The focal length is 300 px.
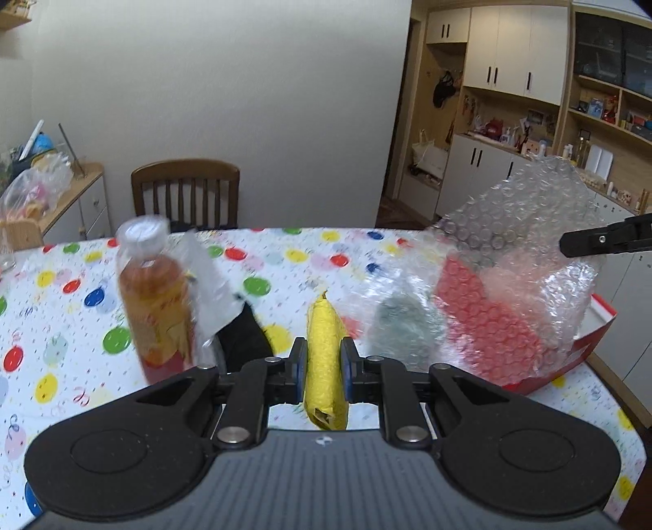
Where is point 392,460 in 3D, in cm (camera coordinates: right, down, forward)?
(1.4, 3.7, 5.1)

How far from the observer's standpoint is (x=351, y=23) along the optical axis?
959 millimetres

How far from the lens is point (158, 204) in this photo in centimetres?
108.6

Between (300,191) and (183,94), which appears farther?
(300,191)

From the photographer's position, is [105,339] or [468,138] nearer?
[105,339]

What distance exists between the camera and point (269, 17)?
2.792ft

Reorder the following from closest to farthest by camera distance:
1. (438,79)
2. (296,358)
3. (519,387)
(296,358) → (519,387) → (438,79)

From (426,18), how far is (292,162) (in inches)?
101.04

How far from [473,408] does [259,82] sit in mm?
1233

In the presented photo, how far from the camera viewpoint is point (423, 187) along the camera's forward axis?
282.0 centimetres

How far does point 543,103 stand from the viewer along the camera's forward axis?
1.47 metres

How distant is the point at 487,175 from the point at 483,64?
3.138ft

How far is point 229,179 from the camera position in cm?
106.1

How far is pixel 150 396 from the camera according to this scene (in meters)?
0.07

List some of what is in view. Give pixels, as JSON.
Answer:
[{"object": "table", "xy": [61, 326]}]

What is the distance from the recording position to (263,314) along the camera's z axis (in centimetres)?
41.3

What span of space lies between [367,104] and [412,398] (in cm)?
136.8

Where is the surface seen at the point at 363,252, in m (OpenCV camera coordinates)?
(0.082, -0.038, 0.603)
